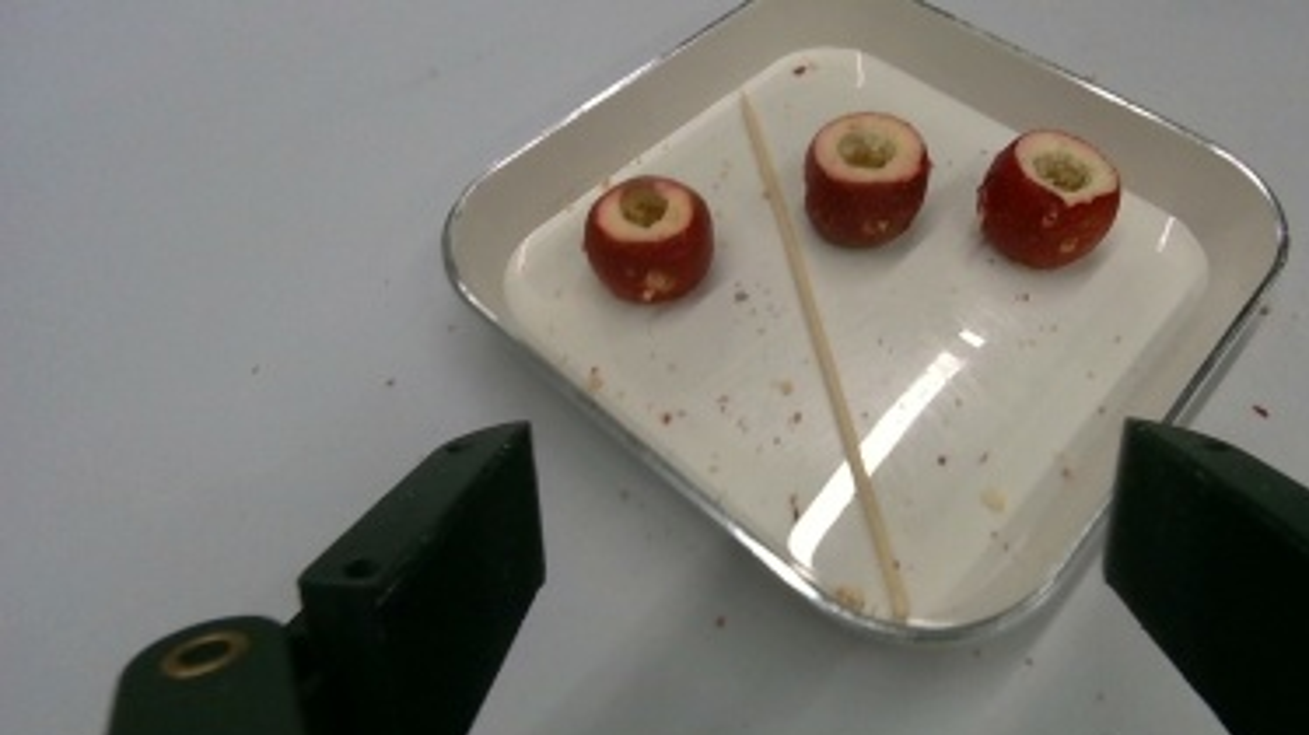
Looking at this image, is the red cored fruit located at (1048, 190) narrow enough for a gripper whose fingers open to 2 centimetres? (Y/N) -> N
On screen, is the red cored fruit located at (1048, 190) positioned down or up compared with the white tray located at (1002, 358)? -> up
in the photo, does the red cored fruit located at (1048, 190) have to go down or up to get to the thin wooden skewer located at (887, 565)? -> down
